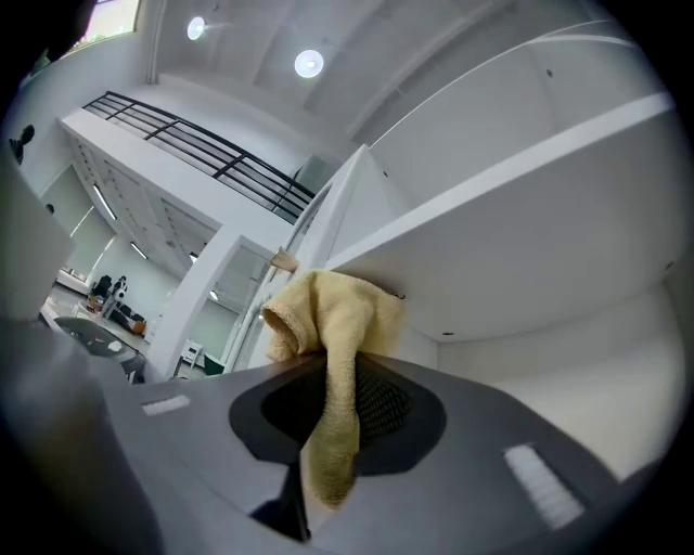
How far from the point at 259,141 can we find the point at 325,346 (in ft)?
11.98

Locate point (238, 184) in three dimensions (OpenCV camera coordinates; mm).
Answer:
(-1456, -1197, 1803)

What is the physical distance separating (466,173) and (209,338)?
6.41 m

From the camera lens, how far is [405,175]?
0.31 m

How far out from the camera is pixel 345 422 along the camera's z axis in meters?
0.08

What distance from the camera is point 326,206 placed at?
18.5 cm

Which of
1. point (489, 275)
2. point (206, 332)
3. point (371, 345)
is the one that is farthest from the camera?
point (206, 332)

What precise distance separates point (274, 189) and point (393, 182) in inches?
94.21

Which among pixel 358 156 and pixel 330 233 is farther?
pixel 358 156

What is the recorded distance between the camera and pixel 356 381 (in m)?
0.10

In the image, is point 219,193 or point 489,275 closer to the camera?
point 489,275

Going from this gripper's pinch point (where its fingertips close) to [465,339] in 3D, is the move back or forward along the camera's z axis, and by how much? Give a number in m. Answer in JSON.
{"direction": "forward", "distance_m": 0.095}

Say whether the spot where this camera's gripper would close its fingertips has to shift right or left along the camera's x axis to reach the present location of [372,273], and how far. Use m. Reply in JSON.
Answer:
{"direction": "right", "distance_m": 0.025}

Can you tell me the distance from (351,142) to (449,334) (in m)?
3.23

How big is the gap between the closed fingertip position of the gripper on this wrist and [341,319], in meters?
0.03

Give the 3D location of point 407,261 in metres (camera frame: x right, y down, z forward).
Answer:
(0.035, -0.007, 0.092)

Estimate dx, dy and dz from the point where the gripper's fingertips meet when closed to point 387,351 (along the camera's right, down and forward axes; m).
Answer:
(0.039, 0.007, 0.012)

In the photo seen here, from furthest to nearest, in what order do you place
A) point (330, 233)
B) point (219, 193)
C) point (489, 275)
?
1. point (219, 193)
2. point (330, 233)
3. point (489, 275)

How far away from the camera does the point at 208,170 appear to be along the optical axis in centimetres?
157.6

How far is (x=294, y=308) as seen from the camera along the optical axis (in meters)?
0.10

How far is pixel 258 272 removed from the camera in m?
2.26

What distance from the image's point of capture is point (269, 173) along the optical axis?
2.13 m

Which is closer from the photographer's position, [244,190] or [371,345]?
[371,345]

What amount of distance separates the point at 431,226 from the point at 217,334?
6286mm

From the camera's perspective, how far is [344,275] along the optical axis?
11.8 cm

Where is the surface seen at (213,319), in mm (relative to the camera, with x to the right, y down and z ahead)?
(-4336, 1468, 4363)

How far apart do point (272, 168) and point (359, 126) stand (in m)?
1.57
